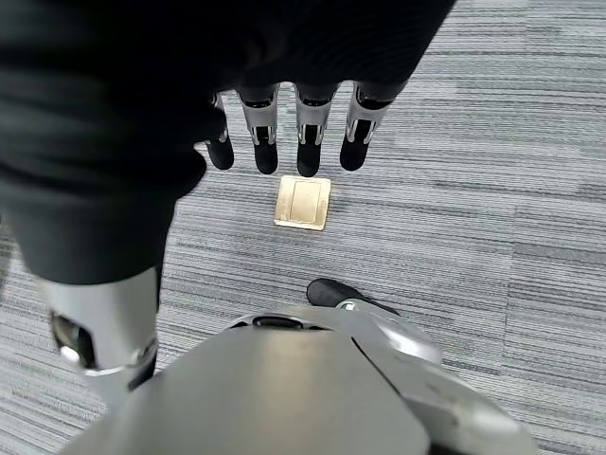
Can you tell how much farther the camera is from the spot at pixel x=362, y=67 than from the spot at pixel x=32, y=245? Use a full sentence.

From the viewpoint, the spot at pixel x=362, y=67 is farther than the spot at pixel x=32, y=245 by approximately 0.9 inches.

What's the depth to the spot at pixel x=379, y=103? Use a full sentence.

The spot at pixel x=379, y=103 has a depth from the camera of 5.5 inches.

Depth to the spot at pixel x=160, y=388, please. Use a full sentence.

The spot at pixel x=160, y=388 is at a depth of 3.2 inches.

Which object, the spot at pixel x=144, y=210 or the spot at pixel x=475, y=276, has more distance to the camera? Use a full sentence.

Comparing how far the spot at pixel x=144, y=210 and the spot at pixel x=475, y=276 are from the camera, the farther is the spot at pixel x=475, y=276.

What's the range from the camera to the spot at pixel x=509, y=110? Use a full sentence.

The distance from the camera to the spot at pixel x=509, y=110 is 20.5 inches.

